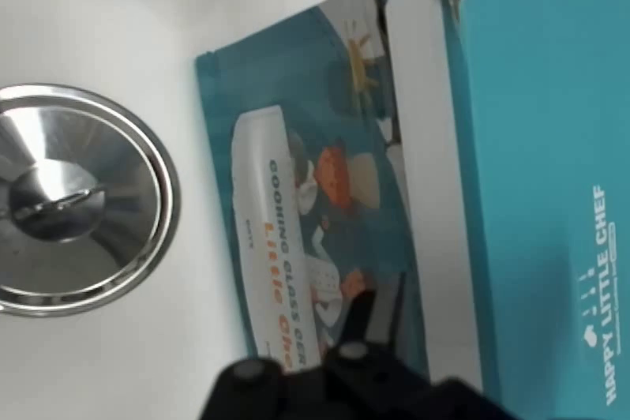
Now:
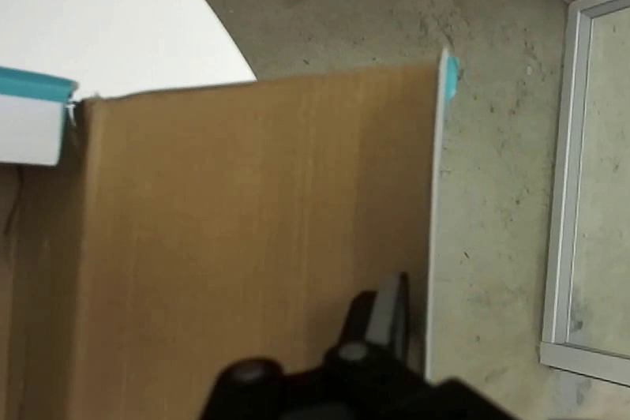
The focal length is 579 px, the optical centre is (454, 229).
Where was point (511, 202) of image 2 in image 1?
hidden
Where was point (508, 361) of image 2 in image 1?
hidden
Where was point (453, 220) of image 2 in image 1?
hidden
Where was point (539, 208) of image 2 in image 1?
hidden
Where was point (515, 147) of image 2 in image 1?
out of view
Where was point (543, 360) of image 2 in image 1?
hidden
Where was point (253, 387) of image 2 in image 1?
on the gripper
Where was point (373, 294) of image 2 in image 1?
on the gripper
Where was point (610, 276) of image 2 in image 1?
out of view
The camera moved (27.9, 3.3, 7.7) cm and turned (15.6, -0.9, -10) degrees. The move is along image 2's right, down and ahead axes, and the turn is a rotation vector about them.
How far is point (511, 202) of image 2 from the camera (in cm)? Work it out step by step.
Match in image 1: hidden, so can't triangulate
Depth by eye ≈ 162.5 cm
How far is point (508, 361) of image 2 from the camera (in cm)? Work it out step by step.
Match in image 1: hidden, so can't triangulate
Depth by eye ≈ 163.2 cm
